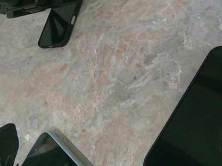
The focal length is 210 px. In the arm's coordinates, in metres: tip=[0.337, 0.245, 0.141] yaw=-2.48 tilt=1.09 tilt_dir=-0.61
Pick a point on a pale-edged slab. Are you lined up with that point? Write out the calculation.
Pale-edged slab: at (61, 165)
Where the gripper would land, going straight down: (186, 160)
Error right in the picture ≈ -0.146 m
Error up in the picture ≈ 0.002 m
Picture right, in the arm's axes = (cos(yaw), sin(yaw)) = (cos(-2.48), sin(-2.48)) = (-0.789, -0.614)
Picture up, in the arm's axes = (-sin(yaw), cos(yaw)) = (0.614, -0.789)
Move = error right × picture right + error up × picture up = -0.146 × (-0.789, -0.614) + 0.002 × (0.614, -0.789) = (0.116, 0.088) m
Target = tip + move = (0.337, 0.245) + (0.116, 0.088) = (0.453, 0.333) m
Length of the move = √(0.116² + 0.088²) = 0.146 m
Lined up (within 0.02 m)? 0.146 ≥ 0.02, so no
